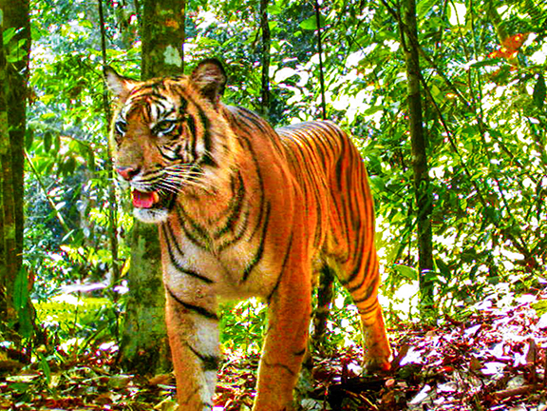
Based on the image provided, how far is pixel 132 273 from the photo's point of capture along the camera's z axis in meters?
4.17

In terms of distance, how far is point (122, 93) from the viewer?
366cm

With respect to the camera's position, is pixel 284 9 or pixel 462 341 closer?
pixel 462 341

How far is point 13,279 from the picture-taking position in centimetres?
460

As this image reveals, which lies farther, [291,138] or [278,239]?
[291,138]

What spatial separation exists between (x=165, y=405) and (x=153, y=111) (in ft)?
4.00

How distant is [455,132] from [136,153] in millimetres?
2995

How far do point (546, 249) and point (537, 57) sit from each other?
2.54 meters

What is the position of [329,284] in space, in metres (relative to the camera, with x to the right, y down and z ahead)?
(0.34, 0.48, 5.35)

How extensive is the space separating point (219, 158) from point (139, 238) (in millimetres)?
731

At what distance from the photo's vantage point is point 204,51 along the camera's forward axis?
6.76 metres

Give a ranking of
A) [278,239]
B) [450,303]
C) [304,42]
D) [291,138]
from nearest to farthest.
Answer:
[278,239], [291,138], [450,303], [304,42]

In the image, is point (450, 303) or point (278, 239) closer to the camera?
point (278, 239)

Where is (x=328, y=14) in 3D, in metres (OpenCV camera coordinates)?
(0.41, -1.43, 6.54)

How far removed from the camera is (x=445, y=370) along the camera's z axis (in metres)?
3.94

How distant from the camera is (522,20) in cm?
615

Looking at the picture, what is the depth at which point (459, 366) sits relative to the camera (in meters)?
3.89

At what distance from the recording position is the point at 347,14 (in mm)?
6875

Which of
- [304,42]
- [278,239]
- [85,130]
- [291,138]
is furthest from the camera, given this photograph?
[304,42]

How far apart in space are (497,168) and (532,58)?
2489 mm

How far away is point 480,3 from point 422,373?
2.86 m

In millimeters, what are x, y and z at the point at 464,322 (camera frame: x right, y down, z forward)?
(1032, 632, 4729)

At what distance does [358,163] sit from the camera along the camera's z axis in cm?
509
